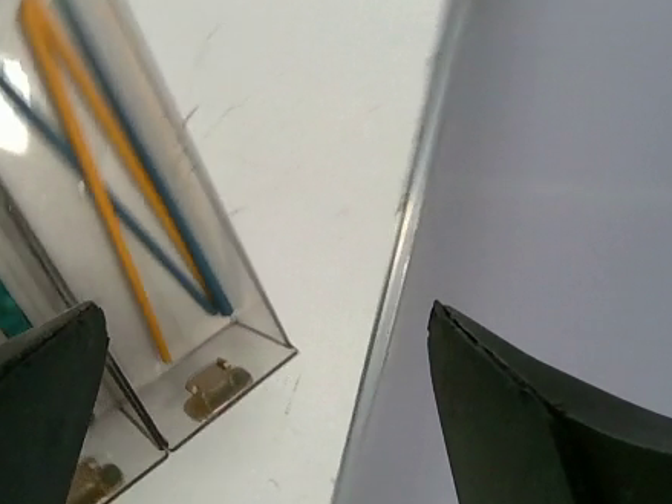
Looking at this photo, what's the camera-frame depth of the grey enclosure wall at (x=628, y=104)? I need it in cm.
~37.5 cm
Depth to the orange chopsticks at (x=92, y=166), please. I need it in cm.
~29.8 cm
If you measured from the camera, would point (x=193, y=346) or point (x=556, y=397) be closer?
point (x=556, y=397)
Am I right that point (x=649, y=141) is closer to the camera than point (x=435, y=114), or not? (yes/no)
yes
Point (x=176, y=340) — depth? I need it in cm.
~33.6 cm
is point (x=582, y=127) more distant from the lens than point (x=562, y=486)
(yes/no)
yes
